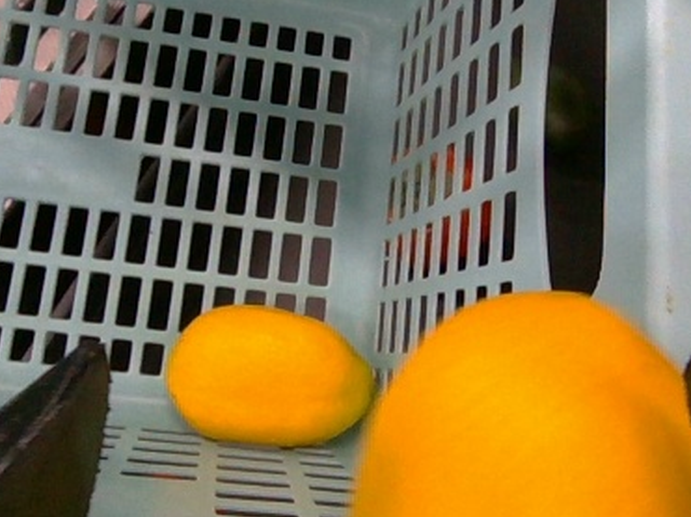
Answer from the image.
Input: Please estimate the real-world length of the lemon at x=259, y=374, taking its longest visible dimension.
Output: 3.3 in
Input: The lemon at x=259, y=374: how wide?
Output: 2.0 in
Input: What's the distance between the lemon at x=259, y=374 and the basket at x=127, y=43?
Output: 6.5 in
Input: Please report the distance between the lens and the lemon at x=259, y=374.
Output: 11.2 in
